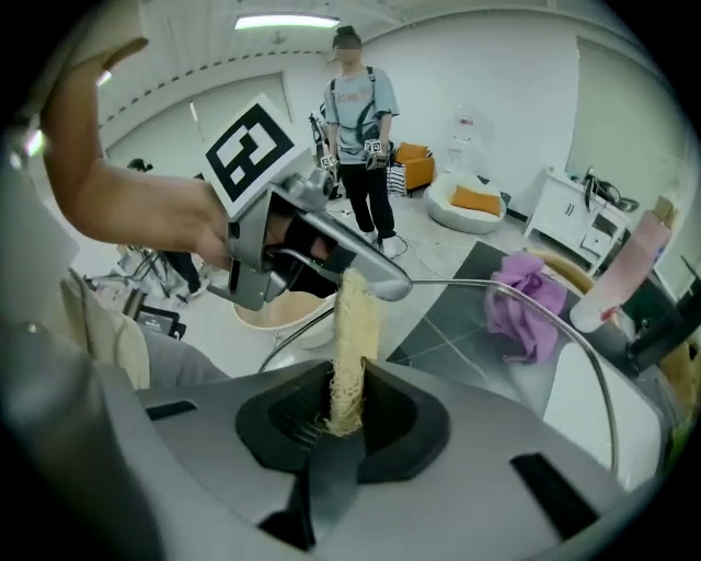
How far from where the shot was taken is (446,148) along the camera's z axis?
1.722 meters

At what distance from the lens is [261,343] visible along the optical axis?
3.453 feet

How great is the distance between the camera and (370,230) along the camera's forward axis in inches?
71.59

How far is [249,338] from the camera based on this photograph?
1092 mm

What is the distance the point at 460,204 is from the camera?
1573mm

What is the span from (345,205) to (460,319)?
267.1 centimetres

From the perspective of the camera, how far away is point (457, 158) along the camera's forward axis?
5.458ft

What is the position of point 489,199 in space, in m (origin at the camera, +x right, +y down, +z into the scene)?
(1.604, -0.928, 1.481)

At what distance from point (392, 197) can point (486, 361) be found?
279.0 centimetres

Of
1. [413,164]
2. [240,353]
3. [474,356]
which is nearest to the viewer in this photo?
[474,356]

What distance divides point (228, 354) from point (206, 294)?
93.9 centimetres

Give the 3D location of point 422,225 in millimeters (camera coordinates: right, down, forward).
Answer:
(841, -644, 1807)

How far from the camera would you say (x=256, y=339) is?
3.545 ft

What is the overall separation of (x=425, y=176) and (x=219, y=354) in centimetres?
346.4

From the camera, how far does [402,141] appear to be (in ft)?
7.791

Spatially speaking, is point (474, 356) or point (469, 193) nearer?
point (474, 356)

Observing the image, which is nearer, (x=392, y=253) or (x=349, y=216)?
(x=392, y=253)
